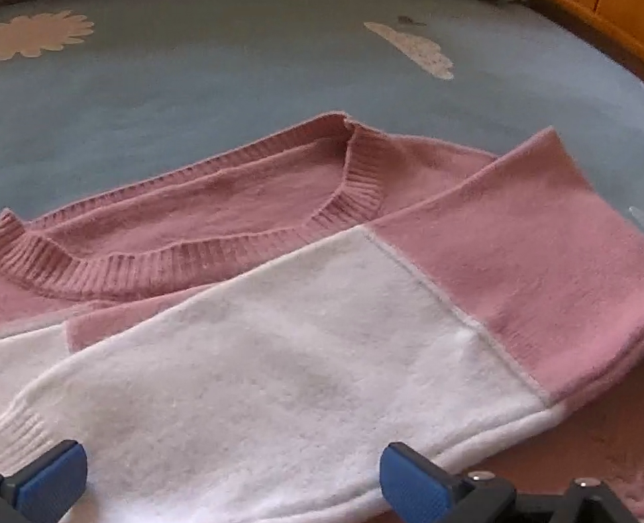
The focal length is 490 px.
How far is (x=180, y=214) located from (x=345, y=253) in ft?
0.280

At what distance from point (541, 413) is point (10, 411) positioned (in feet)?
0.685

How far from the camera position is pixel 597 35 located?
0.740 metres

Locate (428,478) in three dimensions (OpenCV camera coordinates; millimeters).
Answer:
(26, 49, 105)

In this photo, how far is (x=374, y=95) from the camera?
1.234ft

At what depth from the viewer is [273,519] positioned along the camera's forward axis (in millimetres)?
138

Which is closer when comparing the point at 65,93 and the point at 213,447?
the point at 213,447

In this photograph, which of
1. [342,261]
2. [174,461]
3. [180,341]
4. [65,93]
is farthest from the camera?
[65,93]

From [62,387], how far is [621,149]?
52.7 cm

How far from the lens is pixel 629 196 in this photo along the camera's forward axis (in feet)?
1.204

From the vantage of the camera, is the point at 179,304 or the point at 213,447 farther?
the point at 179,304

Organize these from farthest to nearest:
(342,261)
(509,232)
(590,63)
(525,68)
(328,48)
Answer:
(590,63) → (525,68) → (328,48) → (509,232) → (342,261)

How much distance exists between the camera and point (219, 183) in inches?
10.29

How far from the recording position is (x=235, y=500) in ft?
0.461

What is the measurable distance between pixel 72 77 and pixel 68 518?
0.335m

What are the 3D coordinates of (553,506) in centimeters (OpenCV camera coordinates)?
(4.8, 4.5, 8.0)

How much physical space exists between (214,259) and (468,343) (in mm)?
118

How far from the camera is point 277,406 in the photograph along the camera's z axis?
173mm

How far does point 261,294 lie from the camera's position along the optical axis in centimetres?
20.4

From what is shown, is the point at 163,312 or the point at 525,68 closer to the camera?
the point at 163,312

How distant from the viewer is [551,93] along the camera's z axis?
48.9 centimetres

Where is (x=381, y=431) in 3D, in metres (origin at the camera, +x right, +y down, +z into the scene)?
(0.023, 0.060, 0.169)

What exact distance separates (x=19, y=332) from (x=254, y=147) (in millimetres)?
168
